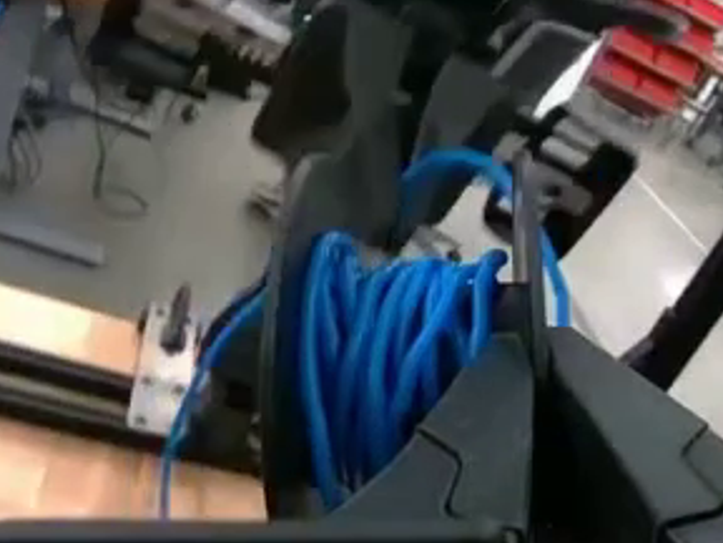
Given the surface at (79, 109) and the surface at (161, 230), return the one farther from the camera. The surface at (79, 109) is further away.
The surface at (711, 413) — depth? Looks like 10.5 feet.
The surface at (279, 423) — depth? Looks like 0.4 feet.
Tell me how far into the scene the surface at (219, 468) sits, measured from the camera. About 2.5 feet from the camera.
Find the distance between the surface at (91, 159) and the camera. Maybe 9.1 feet.
